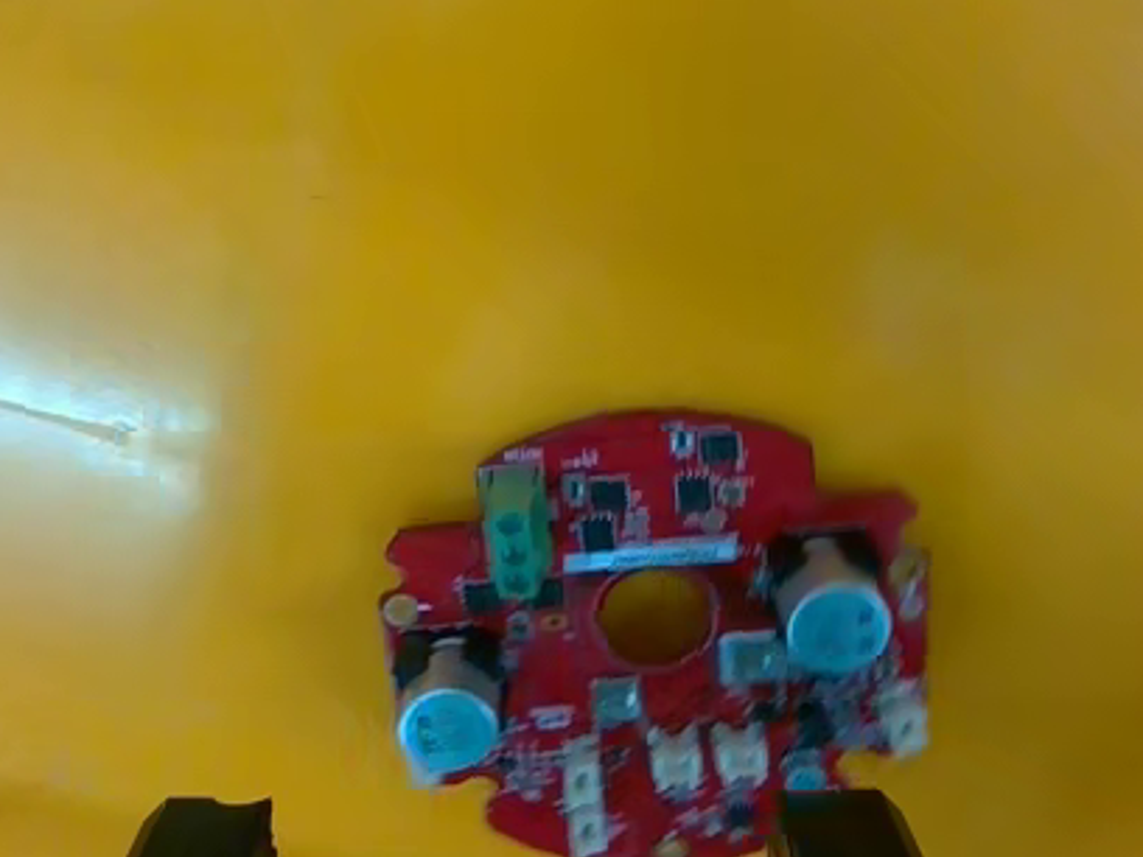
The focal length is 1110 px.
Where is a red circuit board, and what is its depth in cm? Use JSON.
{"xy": [561, 681], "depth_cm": 18.8}
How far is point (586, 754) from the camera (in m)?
0.189
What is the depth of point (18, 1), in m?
0.146
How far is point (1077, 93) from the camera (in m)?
0.151
